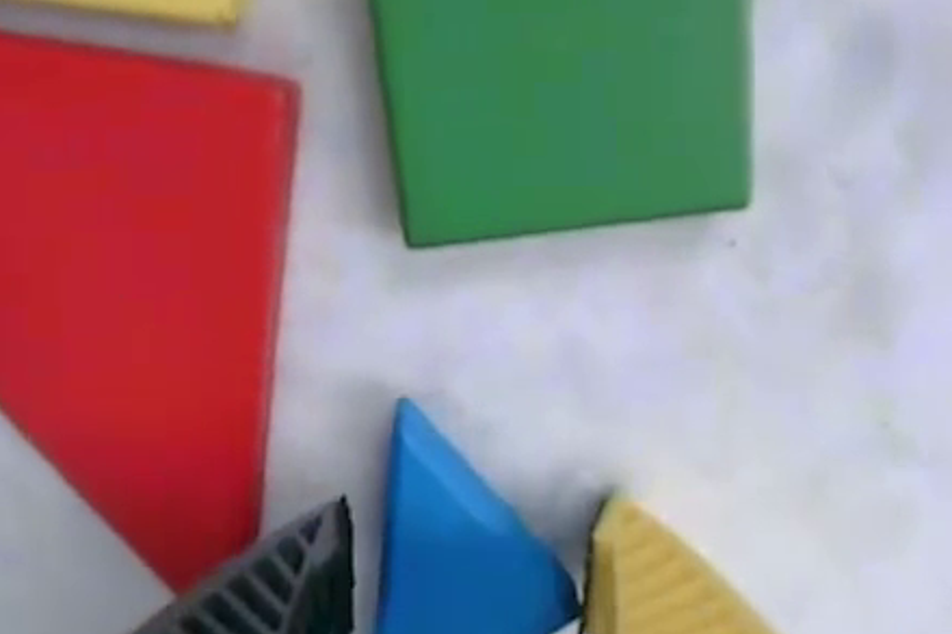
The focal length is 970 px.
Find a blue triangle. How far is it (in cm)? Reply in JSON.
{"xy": [453, 570], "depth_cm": 11.4}
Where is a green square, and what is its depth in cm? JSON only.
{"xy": [561, 40], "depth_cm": 9.3}
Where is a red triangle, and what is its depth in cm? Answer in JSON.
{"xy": [44, 258], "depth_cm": 11.0}
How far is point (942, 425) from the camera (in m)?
0.115
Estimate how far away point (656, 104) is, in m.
0.094
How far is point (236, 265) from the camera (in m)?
0.107
